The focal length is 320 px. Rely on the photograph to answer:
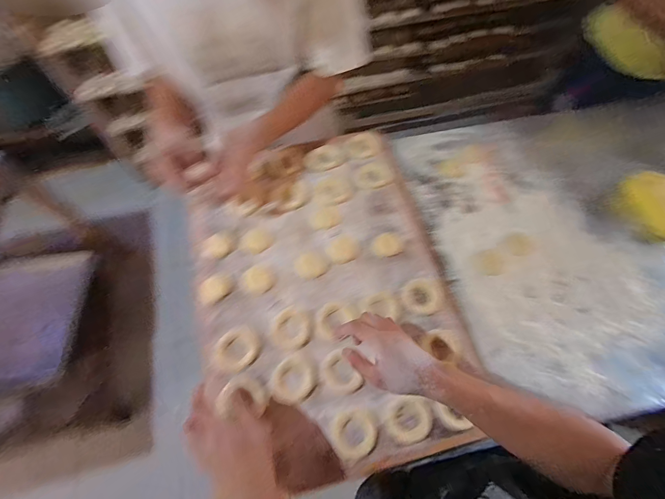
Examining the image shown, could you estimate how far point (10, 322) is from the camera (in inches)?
43.19

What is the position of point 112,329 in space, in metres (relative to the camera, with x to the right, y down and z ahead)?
(-1.028, 0.374, 1.471)

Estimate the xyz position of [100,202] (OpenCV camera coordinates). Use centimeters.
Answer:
(-108.5, -22.0, 147.4)

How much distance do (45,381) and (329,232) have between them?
134.7 cm

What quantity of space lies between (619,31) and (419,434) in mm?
1161

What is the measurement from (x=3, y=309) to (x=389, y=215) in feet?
4.494

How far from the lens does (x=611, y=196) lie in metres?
0.681

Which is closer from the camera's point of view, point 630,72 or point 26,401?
point 630,72

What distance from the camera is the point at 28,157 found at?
1.325 meters

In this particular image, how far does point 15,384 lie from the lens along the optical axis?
111.7 cm

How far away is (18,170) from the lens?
4.016ft

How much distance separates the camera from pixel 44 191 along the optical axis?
1266 millimetres

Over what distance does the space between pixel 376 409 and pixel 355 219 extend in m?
0.331

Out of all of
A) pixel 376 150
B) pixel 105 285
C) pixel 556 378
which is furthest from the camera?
pixel 105 285

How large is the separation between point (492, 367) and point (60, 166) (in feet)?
6.070

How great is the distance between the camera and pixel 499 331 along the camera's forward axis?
556 millimetres

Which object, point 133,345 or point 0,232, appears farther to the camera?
point 133,345

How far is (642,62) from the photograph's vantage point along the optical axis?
0.851 meters

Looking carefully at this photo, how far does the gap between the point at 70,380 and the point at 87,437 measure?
0.251 m

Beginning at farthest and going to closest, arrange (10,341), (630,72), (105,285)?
1. (105,285)
2. (10,341)
3. (630,72)

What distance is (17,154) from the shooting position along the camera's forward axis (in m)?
1.296

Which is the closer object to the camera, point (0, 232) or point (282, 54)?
point (282, 54)

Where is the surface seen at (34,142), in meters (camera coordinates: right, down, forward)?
(-1.272, -0.455, 1.344)
